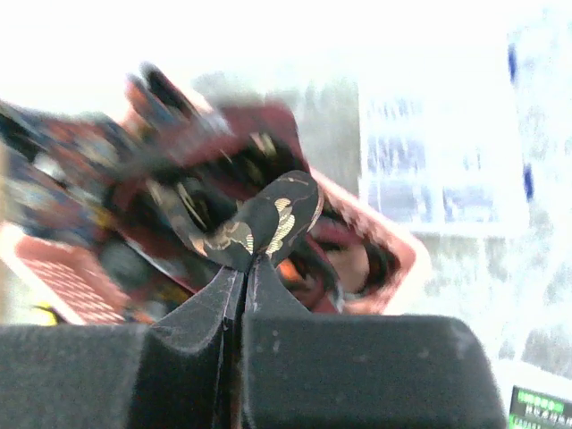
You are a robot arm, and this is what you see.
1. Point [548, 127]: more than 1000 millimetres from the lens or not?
no
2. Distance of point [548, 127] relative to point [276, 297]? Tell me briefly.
roughly 410 millimetres
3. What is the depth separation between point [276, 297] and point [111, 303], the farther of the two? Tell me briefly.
Something like 236 millimetres.
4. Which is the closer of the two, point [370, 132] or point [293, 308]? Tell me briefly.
Point [293, 308] is closer.
